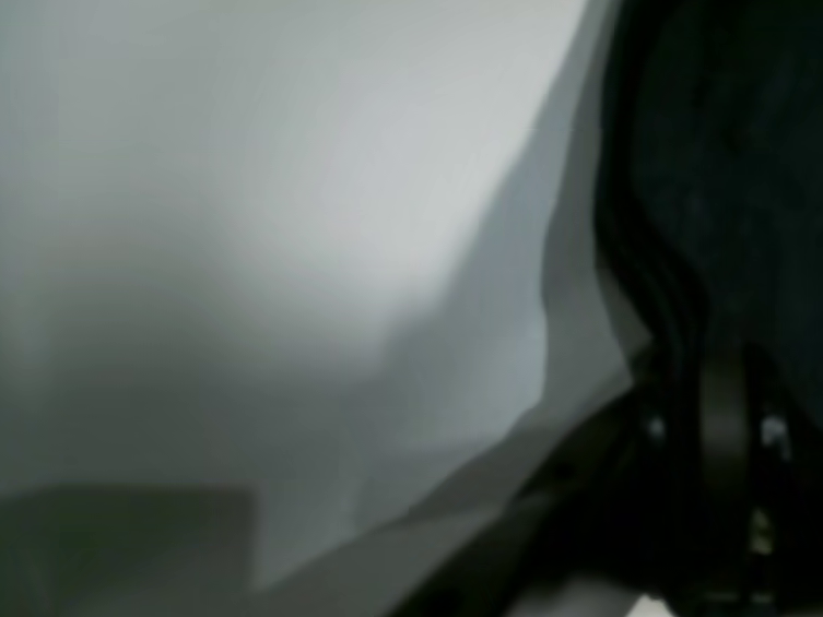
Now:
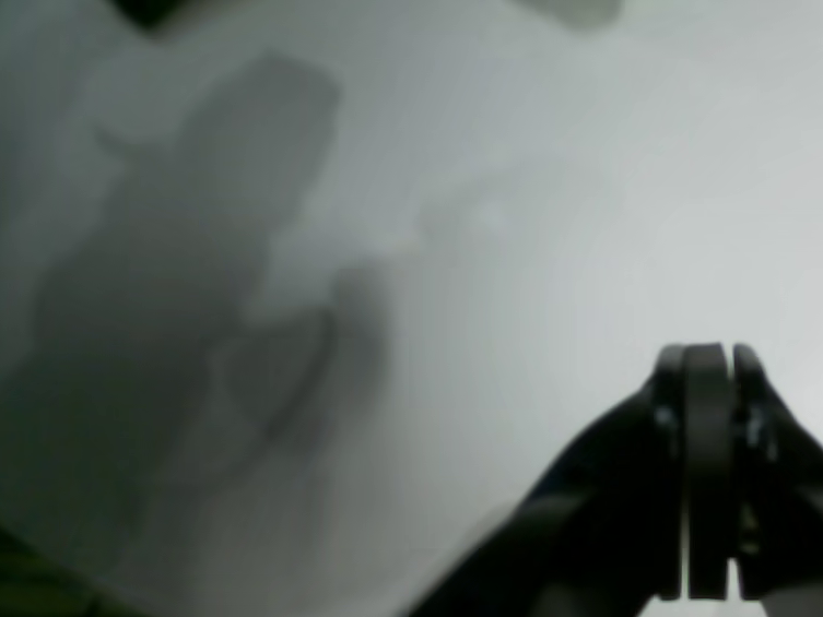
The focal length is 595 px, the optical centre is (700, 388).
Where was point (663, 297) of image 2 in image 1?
out of view
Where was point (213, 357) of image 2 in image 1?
out of view
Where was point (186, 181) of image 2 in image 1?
out of view
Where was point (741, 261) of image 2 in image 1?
out of view
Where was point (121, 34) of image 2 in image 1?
out of view
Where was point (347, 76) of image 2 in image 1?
out of view
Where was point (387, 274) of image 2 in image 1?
out of view
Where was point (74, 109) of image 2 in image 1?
out of view
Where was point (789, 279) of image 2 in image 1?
out of view
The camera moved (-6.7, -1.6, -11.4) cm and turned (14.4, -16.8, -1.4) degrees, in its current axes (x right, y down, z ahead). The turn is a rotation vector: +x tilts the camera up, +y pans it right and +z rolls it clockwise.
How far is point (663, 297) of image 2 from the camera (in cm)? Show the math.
Match in image 1: out of view, so can't triangulate
Estimated depth ≈ 26.0 cm
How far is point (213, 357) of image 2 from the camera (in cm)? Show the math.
Match in image 1: out of view, so can't triangulate
Estimated depth ≈ 26.6 cm
